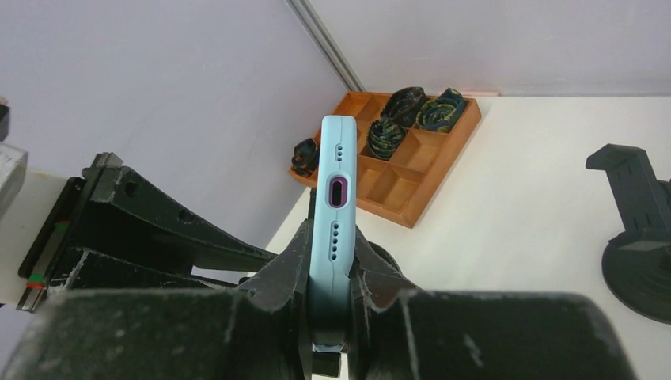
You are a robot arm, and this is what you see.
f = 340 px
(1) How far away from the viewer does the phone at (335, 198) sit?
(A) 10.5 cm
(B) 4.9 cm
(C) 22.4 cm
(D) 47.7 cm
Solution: (A)
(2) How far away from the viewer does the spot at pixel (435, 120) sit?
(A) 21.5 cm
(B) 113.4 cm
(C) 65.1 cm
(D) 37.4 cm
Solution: (C)
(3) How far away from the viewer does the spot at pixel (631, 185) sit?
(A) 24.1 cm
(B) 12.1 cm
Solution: (A)
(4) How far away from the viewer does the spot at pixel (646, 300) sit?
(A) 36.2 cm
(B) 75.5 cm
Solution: (A)
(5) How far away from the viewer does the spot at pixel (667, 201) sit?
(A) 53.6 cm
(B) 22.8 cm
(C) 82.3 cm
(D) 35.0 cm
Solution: (B)
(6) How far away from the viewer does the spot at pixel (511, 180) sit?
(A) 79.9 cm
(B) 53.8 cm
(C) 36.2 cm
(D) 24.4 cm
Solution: (B)
